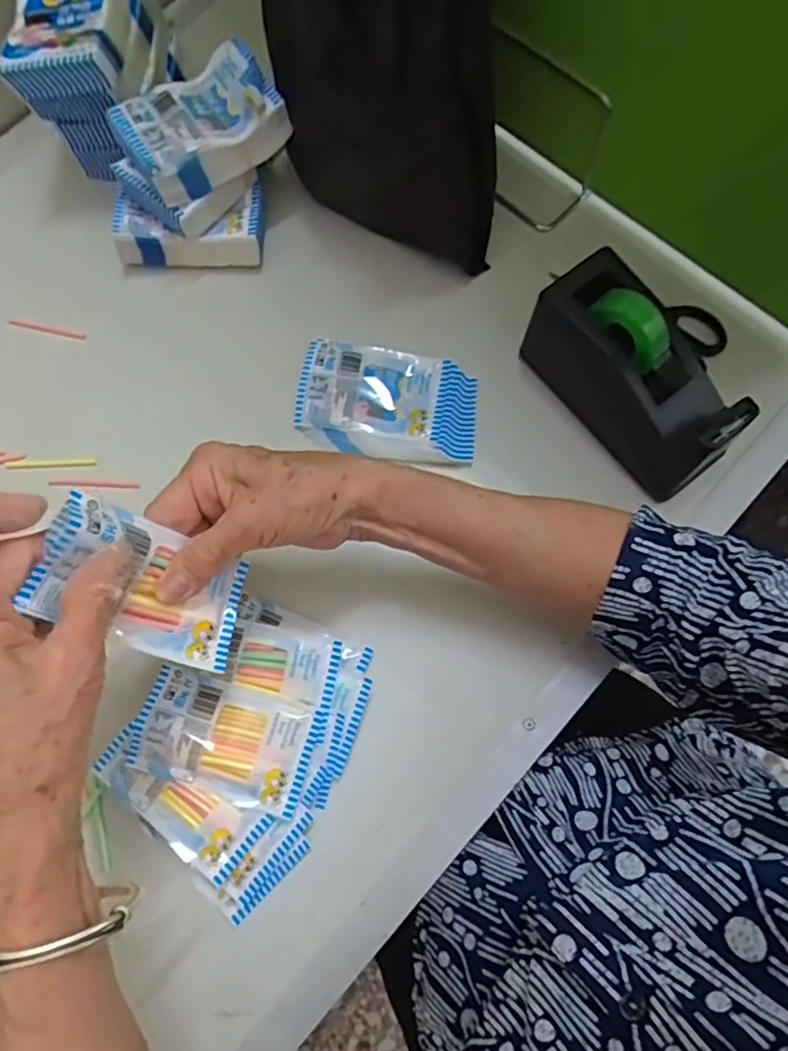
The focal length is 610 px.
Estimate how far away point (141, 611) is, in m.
0.293
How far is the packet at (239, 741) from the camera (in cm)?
36.1
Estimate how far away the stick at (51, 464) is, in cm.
43.2
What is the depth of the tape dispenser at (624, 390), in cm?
40.1
